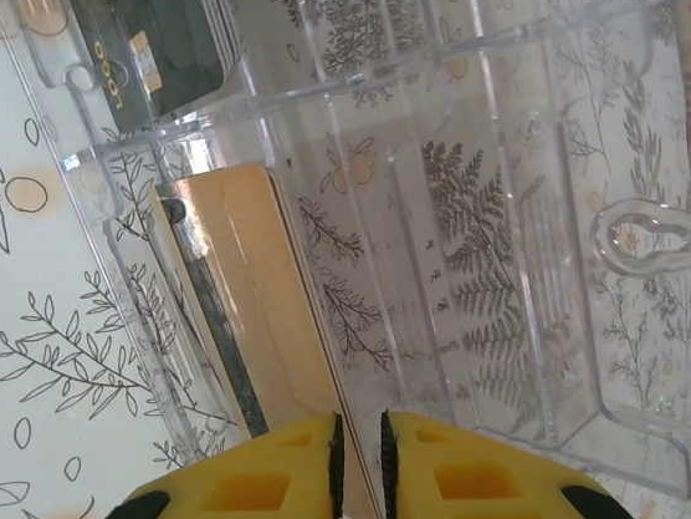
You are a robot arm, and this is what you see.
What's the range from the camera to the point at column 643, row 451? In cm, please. 28.9
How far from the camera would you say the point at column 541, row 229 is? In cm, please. 21.6
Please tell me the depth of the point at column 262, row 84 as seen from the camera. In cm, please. 14.1
